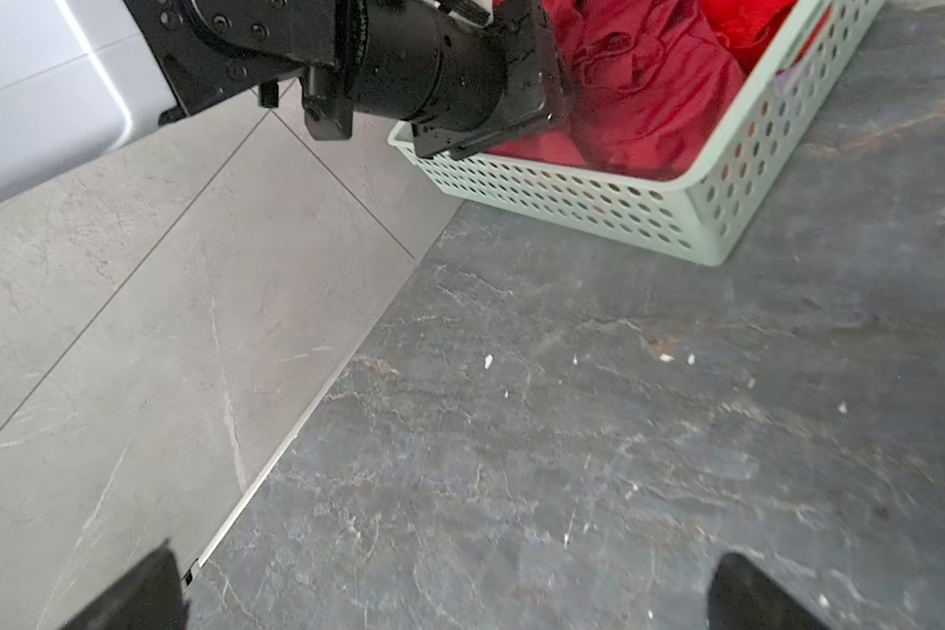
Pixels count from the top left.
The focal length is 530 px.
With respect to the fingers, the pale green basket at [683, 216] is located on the right.
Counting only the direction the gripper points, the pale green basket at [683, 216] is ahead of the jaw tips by 20.9 cm.
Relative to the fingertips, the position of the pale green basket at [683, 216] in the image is higher.
